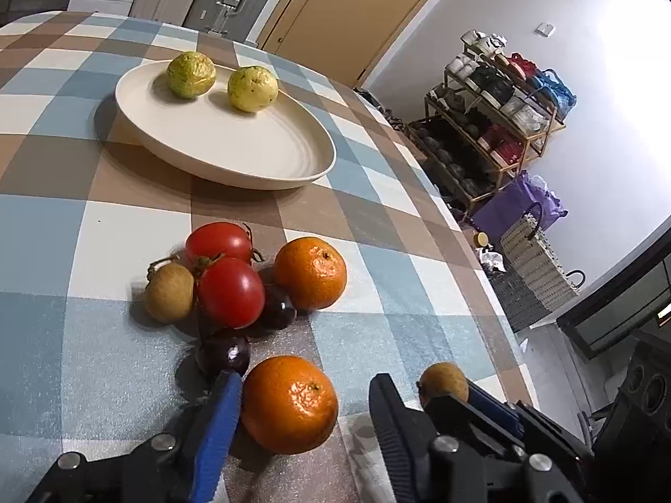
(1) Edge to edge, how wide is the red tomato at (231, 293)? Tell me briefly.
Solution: It measures about 32 millimeters.
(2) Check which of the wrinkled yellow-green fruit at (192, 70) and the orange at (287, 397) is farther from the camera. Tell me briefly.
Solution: The wrinkled yellow-green fruit, I'd say.
